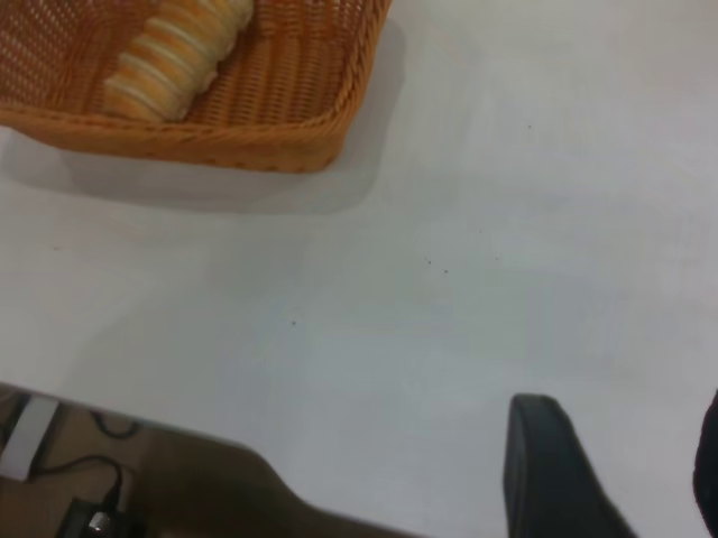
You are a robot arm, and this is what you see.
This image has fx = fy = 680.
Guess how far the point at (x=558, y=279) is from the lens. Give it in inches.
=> 17.7
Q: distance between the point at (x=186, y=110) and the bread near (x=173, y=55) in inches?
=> 1.8
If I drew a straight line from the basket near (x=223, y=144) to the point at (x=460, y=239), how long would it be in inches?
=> 6.7
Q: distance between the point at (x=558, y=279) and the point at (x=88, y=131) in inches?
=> 12.3
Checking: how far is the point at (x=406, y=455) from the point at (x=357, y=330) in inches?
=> 3.4
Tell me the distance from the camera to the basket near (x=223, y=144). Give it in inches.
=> 16.7
